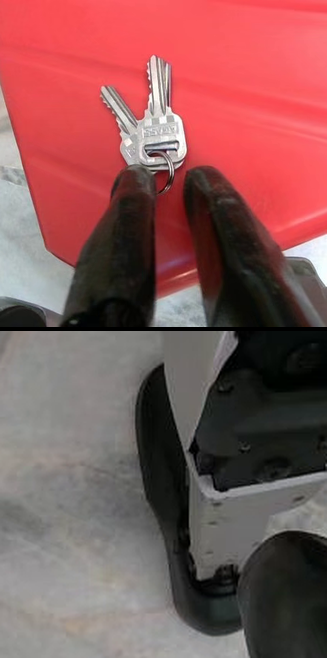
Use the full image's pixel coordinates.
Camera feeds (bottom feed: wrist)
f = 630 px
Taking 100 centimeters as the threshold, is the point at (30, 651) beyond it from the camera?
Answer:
no
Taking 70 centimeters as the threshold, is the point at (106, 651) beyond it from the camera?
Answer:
no
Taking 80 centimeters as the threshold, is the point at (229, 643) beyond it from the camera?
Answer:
no
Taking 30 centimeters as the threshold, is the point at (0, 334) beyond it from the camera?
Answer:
yes
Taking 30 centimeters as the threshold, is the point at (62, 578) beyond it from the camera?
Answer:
yes
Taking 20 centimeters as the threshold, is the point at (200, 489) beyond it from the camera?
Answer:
yes
